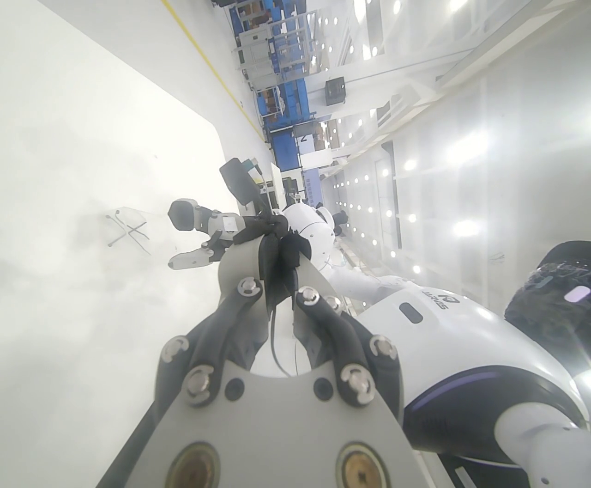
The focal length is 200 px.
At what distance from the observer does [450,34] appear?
3702 mm

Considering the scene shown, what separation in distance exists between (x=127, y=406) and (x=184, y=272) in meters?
0.247

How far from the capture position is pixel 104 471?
25.5 cm

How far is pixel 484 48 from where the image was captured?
3411 millimetres

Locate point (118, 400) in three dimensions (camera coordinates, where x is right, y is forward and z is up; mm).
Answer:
(-231, 288, -221)

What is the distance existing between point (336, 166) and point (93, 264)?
22.287 feet

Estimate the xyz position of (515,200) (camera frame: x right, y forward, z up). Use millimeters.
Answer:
(4117, 3661, 740)

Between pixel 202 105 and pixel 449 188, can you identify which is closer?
pixel 202 105

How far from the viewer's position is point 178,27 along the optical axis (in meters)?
2.052

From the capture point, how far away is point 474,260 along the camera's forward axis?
445.2 centimetres

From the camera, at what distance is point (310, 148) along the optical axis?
5836 millimetres

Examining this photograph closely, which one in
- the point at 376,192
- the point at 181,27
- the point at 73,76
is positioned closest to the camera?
the point at 73,76

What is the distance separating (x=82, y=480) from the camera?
9.15 inches

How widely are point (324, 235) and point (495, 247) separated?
18.065ft

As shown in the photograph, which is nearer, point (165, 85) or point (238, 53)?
point (165, 85)

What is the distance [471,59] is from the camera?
3600mm

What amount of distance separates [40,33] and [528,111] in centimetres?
553.9
